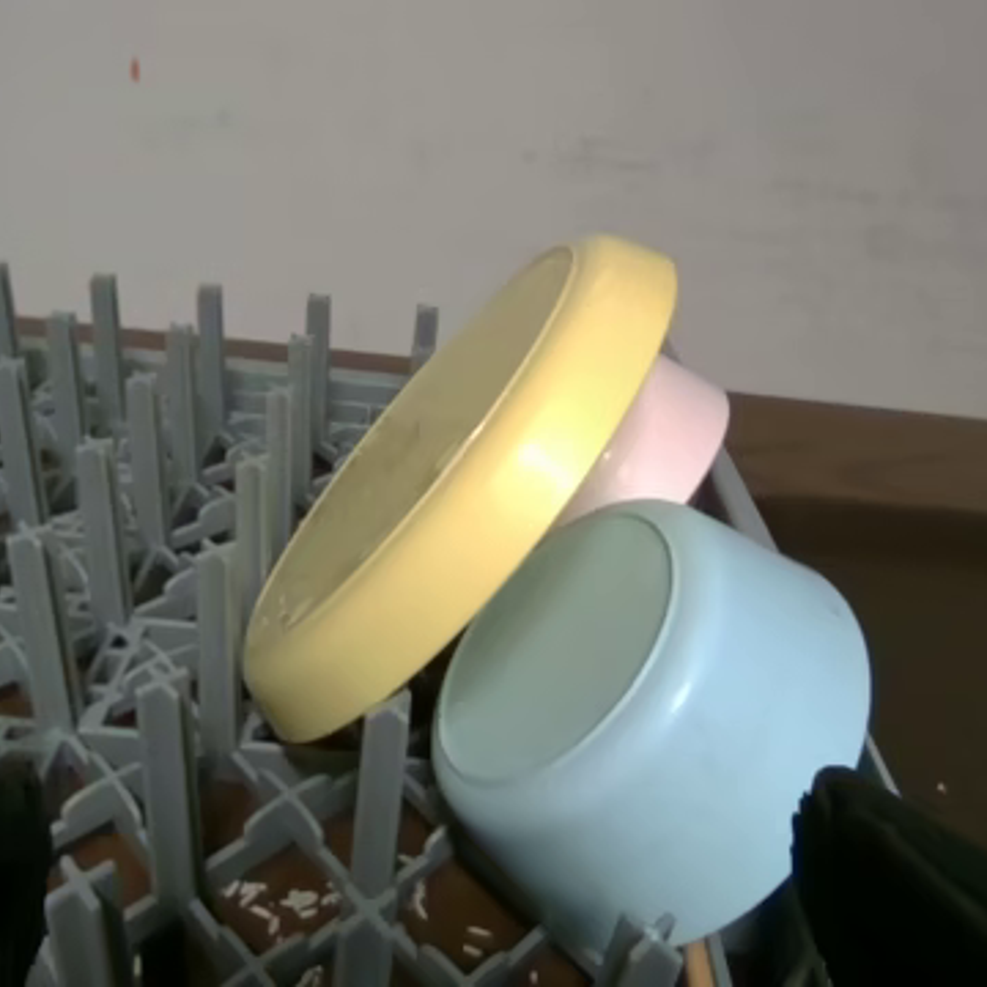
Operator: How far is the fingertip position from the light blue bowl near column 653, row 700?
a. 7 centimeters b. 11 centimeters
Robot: b. 11 centimeters
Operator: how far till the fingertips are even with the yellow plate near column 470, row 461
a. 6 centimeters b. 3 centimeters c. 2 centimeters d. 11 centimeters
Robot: d. 11 centimeters
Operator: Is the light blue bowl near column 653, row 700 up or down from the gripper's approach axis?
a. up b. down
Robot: b. down
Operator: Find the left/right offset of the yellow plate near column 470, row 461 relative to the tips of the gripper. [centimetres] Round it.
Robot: 1 centimeter right.
